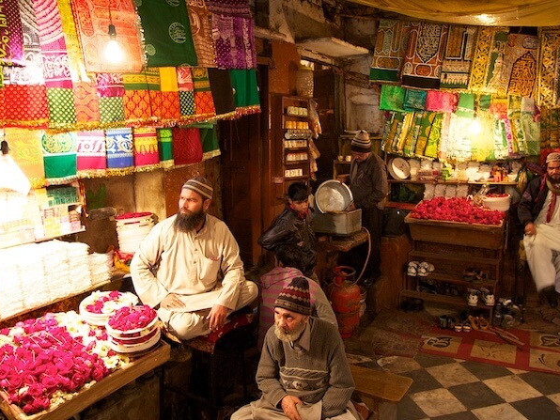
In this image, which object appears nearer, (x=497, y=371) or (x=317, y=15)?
(x=497, y=371)

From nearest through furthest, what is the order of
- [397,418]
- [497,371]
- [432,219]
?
[397,418]
[497,371]
[432,219]

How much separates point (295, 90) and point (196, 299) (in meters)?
3.99

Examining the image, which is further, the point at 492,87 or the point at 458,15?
the point at 492,87

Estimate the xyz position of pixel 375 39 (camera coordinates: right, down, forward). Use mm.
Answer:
(1766, -3142, 8482)

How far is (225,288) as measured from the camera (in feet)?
12.3

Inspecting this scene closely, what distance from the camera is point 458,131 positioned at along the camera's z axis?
309 inches

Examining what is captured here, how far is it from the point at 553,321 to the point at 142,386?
5515 millimetres

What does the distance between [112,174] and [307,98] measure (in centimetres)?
355

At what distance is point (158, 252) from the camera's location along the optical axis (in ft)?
12.7

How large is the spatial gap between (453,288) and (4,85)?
6120mm

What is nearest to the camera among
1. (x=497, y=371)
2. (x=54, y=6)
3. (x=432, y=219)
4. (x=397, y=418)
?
(x=54, y=6)

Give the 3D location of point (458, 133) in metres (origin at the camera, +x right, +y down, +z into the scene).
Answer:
(3.08, -1.31, 7.83)

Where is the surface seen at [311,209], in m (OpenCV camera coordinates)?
(0.41, -0.01, 5.99)

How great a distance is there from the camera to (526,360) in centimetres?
536

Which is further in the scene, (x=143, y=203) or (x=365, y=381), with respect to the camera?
(x=143, y=203)

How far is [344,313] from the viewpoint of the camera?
18.8ft

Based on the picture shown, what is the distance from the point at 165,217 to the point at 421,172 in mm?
5068

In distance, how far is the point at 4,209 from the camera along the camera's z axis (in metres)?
3.68

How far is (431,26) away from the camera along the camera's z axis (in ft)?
25.3

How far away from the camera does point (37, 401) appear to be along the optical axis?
273cm

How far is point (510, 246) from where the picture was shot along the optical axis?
6873 millimetres

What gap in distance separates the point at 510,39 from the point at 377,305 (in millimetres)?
4841
